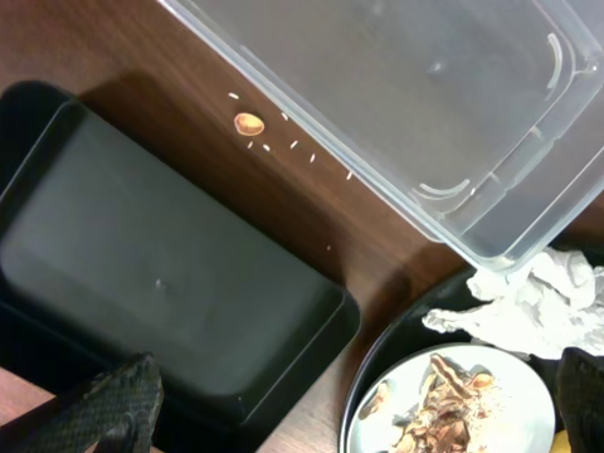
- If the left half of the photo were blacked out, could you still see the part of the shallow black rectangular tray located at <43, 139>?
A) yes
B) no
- B
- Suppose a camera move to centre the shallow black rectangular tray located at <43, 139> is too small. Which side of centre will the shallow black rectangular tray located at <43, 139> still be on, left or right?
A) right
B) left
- B
